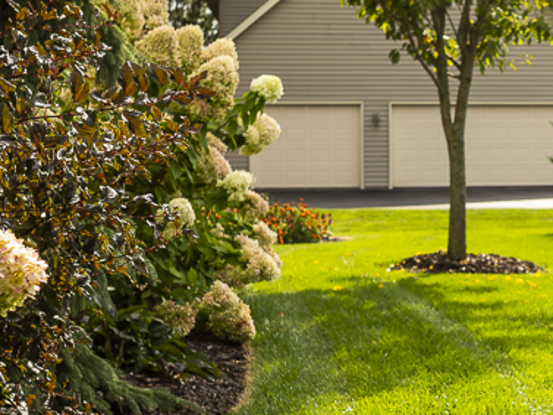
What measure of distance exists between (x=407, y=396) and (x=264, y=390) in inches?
34.2

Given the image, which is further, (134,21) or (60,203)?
(134,21)

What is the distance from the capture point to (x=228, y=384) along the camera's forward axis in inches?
214

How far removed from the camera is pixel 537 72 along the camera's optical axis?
914 inches

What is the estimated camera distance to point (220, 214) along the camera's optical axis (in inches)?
240

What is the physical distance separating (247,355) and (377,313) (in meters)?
1.68

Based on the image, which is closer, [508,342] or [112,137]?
[112,137]

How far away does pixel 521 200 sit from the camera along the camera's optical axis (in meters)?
21.1

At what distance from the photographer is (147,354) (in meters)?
5.36

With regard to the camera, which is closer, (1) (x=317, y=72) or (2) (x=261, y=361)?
(2) (x=261, y=361)

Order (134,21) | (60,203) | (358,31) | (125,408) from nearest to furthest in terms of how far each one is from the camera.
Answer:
(60,203) → (125,408) → (134,21) → (358,31)

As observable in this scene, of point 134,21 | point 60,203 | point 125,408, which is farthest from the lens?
point 134,21

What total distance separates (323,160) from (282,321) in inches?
688

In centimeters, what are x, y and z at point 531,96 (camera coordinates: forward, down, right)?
(2338, -310, 698)

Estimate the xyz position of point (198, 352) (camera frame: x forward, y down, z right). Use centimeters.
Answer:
(579, 94, -48)

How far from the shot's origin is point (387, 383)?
520 cm

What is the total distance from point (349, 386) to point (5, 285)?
3556 millimetres

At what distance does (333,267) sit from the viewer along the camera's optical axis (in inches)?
412

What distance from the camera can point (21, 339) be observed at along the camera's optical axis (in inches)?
124

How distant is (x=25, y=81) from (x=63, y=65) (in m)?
0.16

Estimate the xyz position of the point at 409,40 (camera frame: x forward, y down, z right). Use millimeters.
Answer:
(10932, -2091, 1674)

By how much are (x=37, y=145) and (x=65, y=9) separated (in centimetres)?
55

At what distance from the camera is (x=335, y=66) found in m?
24.1
